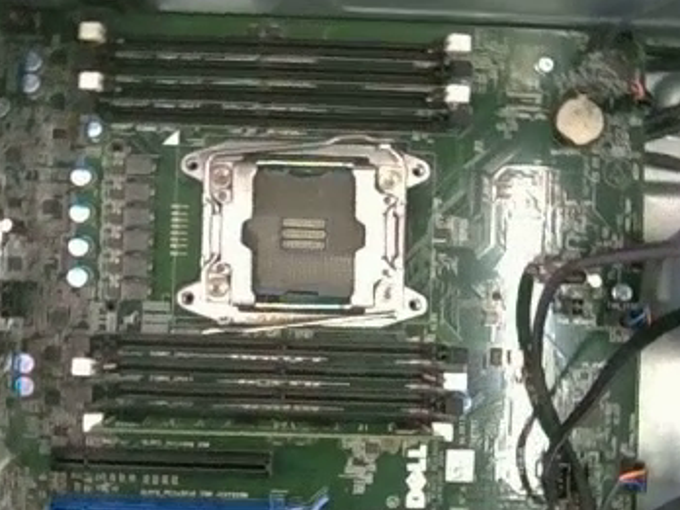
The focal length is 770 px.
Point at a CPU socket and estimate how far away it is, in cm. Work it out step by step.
Location: (301, 223)
Edge pixels: (204, 233), (403, 233)
Size in the image = 403 - 204 = 199 px
True size ≈ 8.3 cm
Depth = focal length * true size / size in the image = 770 * 8.3 / 199 = 32.1 cm
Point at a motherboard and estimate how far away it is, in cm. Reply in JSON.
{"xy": [241, 239], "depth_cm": 32.1}
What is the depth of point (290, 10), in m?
0.325
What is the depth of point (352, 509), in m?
0.323
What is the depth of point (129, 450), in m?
0.322
